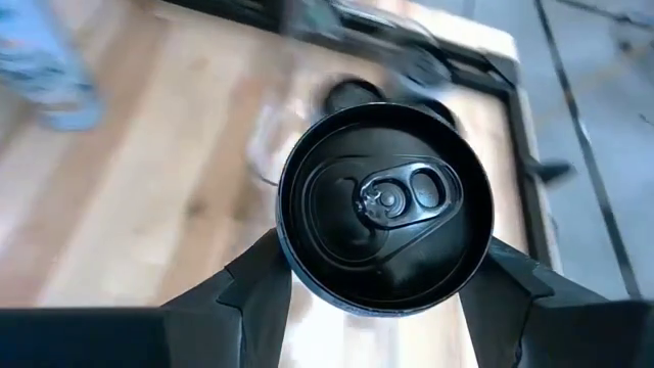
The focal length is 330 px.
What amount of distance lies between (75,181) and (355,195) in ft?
1.166

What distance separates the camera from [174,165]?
358 mm

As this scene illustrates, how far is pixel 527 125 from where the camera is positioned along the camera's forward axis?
495mm

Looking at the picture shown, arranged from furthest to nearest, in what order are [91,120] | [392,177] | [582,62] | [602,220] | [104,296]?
[582,62]
[602,220]
[91,120]
[104,296]
[392,177]

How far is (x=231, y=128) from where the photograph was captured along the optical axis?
0.396 metres

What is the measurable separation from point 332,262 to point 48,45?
12.57 inches

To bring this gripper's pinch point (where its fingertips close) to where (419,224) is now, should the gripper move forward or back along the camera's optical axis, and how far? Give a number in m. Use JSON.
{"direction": "back", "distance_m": 0.028}

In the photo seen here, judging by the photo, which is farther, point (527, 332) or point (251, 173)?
point (251, 173)

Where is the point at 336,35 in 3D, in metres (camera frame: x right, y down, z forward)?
(0.008, -0.222, 0.486)

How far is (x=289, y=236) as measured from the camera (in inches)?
3.15

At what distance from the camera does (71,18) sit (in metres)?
0.415

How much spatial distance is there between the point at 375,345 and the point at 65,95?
0.370m

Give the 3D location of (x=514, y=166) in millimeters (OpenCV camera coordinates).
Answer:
(261, -30, 472)

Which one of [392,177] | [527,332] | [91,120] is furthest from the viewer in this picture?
[91,120]

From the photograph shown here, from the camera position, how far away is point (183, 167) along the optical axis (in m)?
0.359

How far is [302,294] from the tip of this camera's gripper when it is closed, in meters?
0.237

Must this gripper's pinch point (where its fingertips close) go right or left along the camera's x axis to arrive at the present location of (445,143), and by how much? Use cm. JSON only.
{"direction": "right", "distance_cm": 1.9}

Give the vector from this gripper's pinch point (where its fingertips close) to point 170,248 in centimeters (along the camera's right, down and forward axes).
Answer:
(-16.5, 4.1, 20.8)

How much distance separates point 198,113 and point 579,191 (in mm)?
2030

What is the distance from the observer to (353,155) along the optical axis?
8.6 centimetres

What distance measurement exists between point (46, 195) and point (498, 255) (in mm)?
389

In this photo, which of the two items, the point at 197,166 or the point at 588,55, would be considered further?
the point at 588,55

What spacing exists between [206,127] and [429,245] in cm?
36.1

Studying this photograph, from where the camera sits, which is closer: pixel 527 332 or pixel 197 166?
pixel 527 332

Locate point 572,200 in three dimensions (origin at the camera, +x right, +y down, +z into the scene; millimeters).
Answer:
(1261, 72, 1723)

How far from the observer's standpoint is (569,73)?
2.279 metres

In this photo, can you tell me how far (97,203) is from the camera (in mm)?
321
